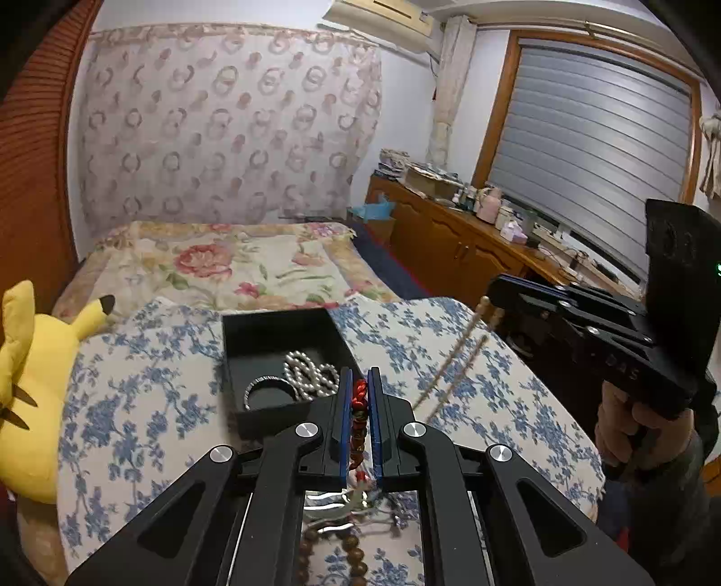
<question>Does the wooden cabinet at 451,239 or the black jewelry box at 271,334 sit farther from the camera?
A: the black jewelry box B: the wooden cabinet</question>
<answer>B</answer>
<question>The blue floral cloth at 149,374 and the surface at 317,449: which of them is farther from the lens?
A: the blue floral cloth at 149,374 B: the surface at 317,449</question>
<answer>A</answer>
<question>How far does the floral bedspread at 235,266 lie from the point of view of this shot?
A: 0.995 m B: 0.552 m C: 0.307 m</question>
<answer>A</answer>
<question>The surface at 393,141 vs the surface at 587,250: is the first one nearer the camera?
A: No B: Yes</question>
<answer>A</answer>
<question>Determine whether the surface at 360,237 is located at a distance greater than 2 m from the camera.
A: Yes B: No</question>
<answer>B</answer>
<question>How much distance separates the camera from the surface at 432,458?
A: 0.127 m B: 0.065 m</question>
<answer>B</answer>
